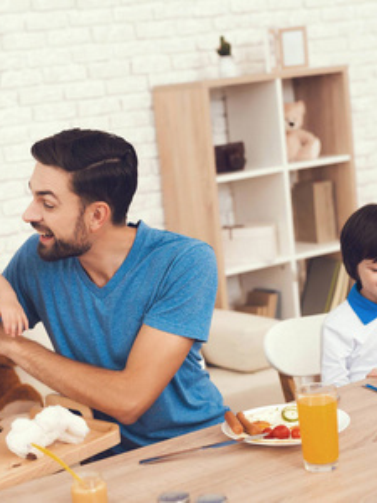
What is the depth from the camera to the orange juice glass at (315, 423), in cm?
139.8
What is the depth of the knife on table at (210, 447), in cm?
154.4
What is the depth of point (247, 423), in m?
1.562
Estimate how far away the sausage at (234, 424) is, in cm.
158.8
